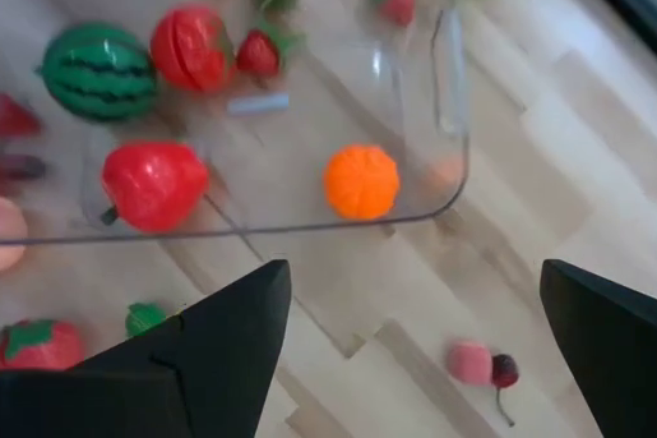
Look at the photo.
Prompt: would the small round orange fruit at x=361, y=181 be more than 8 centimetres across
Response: No

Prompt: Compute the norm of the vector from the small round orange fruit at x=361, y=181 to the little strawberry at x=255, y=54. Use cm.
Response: 11.7 centimetres or so.

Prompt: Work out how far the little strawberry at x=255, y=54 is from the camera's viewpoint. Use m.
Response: Close to 0.287 metres.

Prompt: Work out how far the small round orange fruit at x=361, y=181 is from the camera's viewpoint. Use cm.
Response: It's roughly 27.2 centimetres from the lens.

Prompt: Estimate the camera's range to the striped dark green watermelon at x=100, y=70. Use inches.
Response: Close to 9.5 inches.

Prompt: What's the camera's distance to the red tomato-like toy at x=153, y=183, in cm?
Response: Roughly 24.2 centimetres from the viewpoint.

